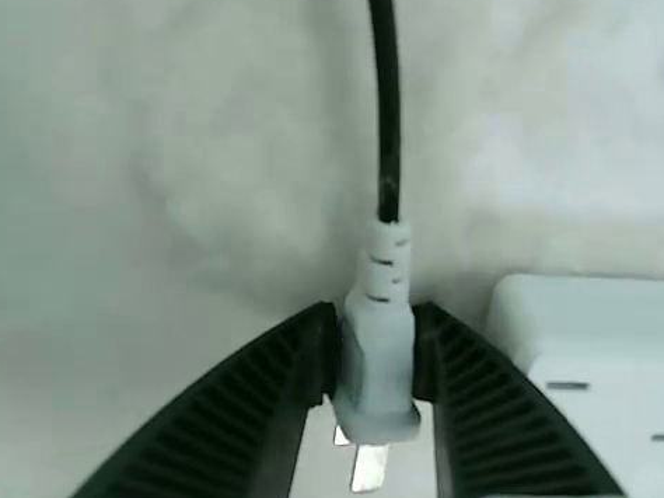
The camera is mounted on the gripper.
From the viewpoint of this photo, the white outlet block at column 646, row 345 is 100 millimeters away.
From the lens, the grey two-prong plug at column 377, row 375 is about 112 millimeters away.
Relative to the camera, pixel column 412, row 77 sits at a depth of 95 millimeters.
The distance from the camera to pixel column 474, row 129 is 100 millimeters.
The white outlet block at column 646, row 345 and pixel column 137, row 3 are 94 millimeters apart.
The depth of pixel column 80, row 170 is 108 millimeters.
